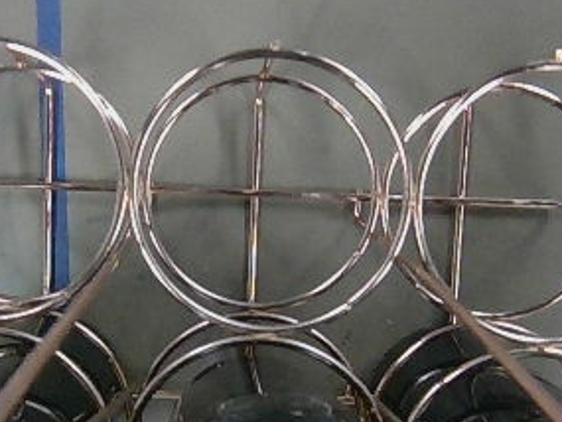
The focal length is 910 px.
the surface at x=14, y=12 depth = 38.6 cm.
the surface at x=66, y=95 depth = 38.8 cm.
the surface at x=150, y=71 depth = 38.9 cm.
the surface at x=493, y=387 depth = 30.8 cm.
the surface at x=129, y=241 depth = 39.1 cm.
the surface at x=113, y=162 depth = 39.0 cm.
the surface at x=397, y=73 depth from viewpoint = 39.5 cm.
